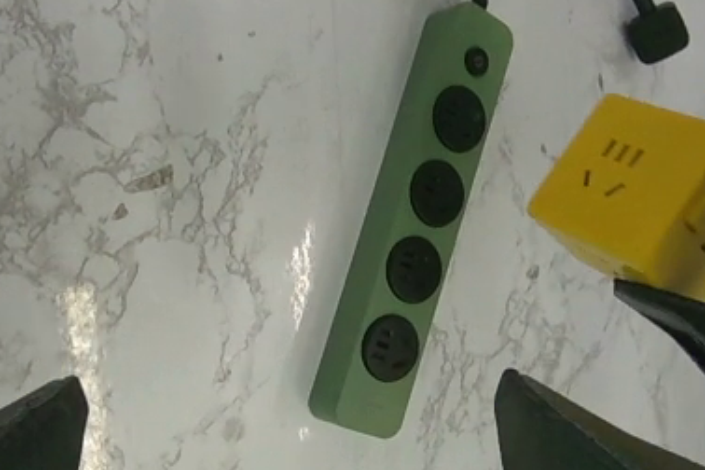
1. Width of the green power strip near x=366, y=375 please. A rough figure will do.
5 centimeters
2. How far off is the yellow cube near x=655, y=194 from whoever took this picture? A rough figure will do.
26 centimeters
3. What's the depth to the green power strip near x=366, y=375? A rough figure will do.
39 centimeters
